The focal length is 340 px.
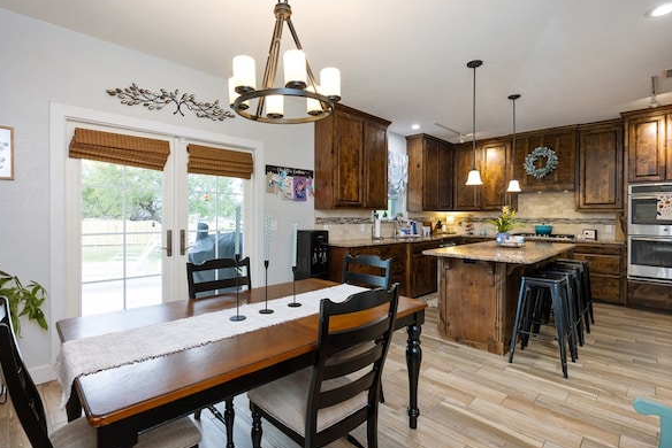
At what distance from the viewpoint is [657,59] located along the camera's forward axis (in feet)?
9.99

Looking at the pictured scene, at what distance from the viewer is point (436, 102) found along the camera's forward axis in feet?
13.7

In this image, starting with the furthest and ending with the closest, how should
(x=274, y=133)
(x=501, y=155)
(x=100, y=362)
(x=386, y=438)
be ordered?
(x=501, y=155), (x=274, y=133), (x=386, y=438), (x=100, y=362)

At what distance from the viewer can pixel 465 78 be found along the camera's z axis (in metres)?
3.43

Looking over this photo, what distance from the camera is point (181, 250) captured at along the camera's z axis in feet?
10.3

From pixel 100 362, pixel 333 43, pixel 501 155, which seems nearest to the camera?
pixel 100 362

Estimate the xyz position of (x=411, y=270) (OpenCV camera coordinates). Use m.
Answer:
(1.06, 0.66, 4.86)

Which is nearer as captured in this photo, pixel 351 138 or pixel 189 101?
pixel 189 101

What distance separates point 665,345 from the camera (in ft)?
11.0

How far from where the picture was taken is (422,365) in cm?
283

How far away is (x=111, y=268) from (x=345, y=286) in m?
2.00

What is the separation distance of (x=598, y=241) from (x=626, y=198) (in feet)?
2.17

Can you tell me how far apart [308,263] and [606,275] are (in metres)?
4.11

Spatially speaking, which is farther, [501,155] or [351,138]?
[501,155]

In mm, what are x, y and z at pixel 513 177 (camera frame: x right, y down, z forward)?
(2932, -774, 5724)

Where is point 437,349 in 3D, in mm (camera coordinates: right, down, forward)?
(934, 1162, 3172)

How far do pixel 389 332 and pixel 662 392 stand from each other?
7.82ft

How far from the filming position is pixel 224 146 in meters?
3.39

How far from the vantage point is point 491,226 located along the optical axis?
6.42m

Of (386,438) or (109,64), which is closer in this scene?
(386,438)

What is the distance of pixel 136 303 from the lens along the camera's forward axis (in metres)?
2.91

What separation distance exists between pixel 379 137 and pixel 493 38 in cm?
228

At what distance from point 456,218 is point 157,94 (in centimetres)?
567
